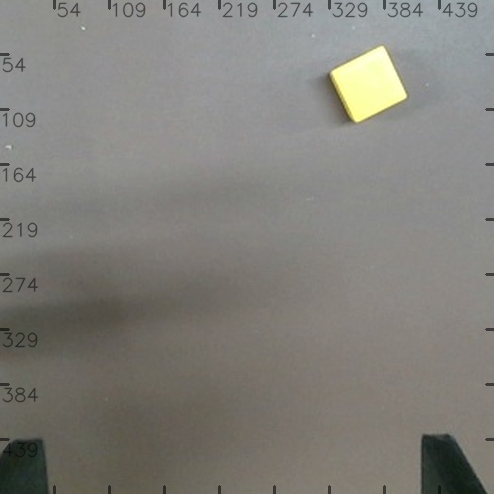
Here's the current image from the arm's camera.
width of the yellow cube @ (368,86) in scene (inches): 2.2
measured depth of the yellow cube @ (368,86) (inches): 21.8
